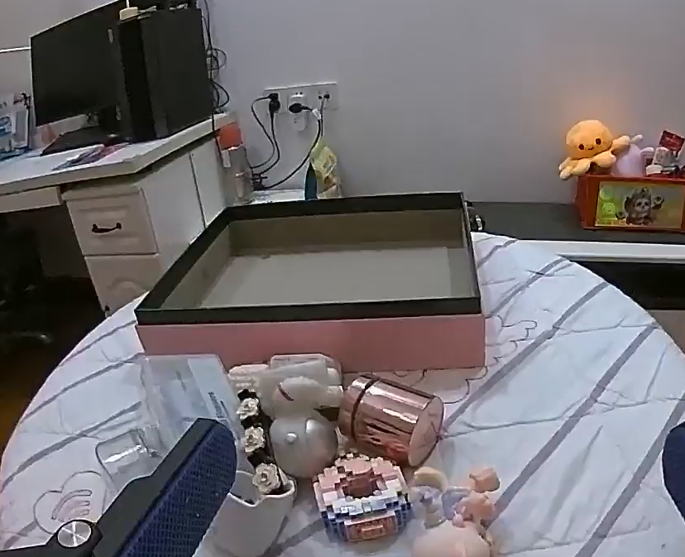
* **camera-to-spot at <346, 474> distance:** 0.9 feet
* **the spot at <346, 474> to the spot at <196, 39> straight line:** 4.9 feet
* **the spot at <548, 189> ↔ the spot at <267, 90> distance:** 3.1 feet
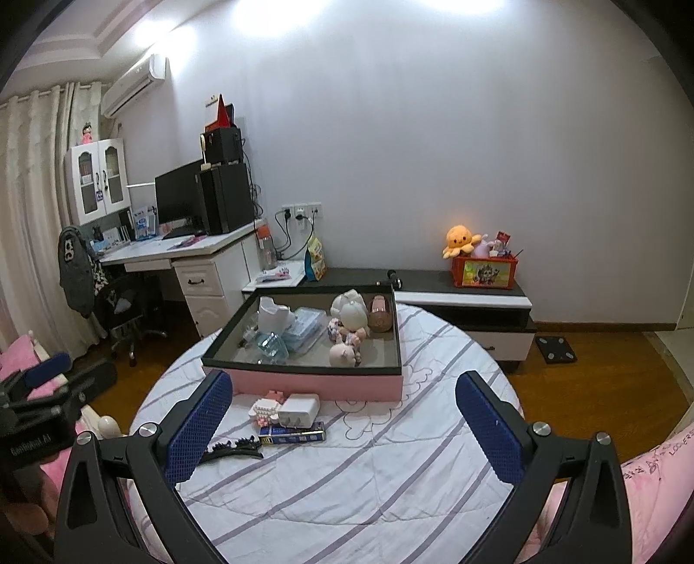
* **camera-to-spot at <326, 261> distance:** 5.2 feet
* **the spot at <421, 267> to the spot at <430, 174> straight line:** 1.7 feet
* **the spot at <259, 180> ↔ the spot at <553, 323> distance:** 6.9 feet
